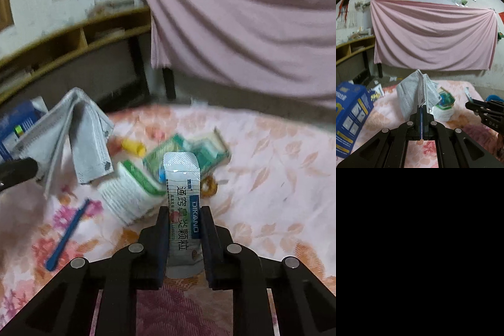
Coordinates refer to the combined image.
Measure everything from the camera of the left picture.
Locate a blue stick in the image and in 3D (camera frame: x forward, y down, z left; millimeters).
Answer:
(69, 232), at (143, 56, 86)

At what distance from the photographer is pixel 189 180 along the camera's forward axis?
0.357 ft

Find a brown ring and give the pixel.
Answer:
(210, 185)

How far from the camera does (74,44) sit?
697mm

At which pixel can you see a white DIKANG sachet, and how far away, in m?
(183, 191), 0.108 m

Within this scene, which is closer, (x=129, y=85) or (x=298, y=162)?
(x=298, y=162)

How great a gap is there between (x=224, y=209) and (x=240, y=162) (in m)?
0.057

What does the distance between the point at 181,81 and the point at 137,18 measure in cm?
52.9

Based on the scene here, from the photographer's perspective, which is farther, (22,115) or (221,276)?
(22,115)

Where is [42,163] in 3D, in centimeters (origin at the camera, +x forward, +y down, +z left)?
(13.3, -0.3, 10.4)

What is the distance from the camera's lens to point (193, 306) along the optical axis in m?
0.095

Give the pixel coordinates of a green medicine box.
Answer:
[190, 148]

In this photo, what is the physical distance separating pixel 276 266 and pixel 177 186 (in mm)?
69

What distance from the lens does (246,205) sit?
15.0 centimetres

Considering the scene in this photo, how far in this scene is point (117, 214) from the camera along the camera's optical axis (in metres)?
0.158

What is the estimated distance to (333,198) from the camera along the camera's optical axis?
0.119 metres

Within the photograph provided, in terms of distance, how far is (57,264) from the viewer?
4.72 inches

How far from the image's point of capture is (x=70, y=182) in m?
0.192

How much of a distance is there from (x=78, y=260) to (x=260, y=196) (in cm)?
14.7

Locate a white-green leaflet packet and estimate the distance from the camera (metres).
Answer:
(128, 191), 0.171 metres

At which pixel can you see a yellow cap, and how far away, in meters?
(132, 146), 0.223 meters

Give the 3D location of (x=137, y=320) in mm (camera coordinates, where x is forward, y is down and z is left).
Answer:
(91, 96, 22)
